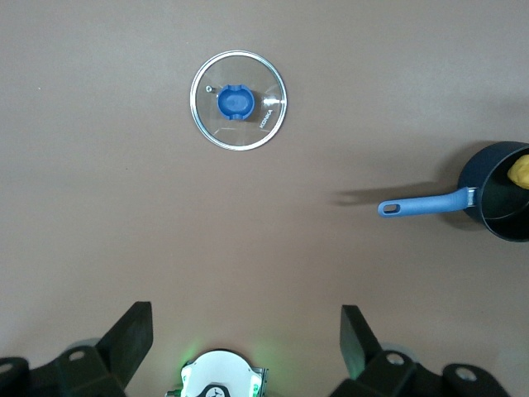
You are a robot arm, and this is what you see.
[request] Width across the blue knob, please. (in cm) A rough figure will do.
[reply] About 6 cm, judging by the image.
